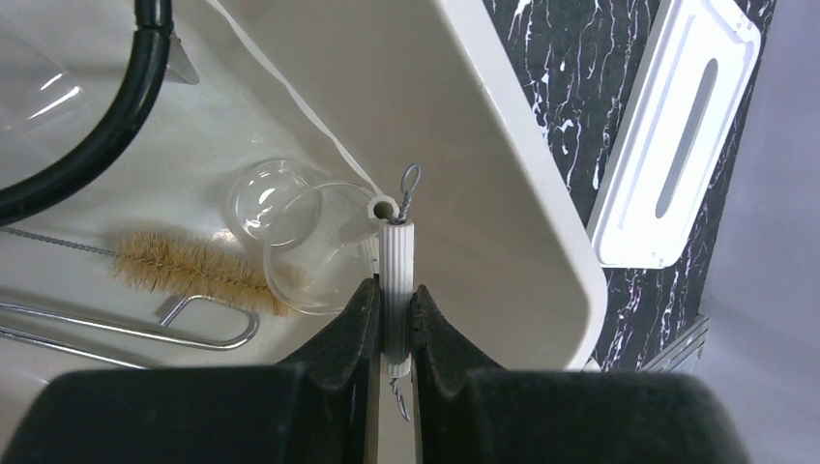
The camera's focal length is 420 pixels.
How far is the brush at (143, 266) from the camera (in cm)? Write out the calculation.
Real span ≈ 2.8 cm
Opposite edges: (140, 288), (150, 232)
Span in the image = √((150 − 140)² + (288 − 232)²) = 57 px
Distance from the camera = focal length × real span / span in the image = 420 × 2.8 / 57 = 20.6 cm
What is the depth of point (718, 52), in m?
0.43
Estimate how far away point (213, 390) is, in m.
0.03
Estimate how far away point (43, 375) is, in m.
0.18
